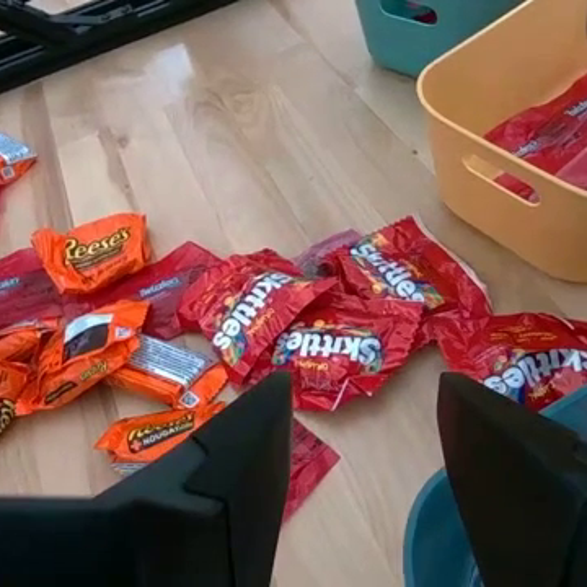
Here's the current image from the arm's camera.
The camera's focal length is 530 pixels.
Q: To centre the orange candy wrapper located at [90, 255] in the photo, should the orange candy wrapper be slid left or right, as seen from the camera?
A: Right
Q: Turned upside down by a half turn, would the image show the orange candy wrapper in its right half?
A: Yes
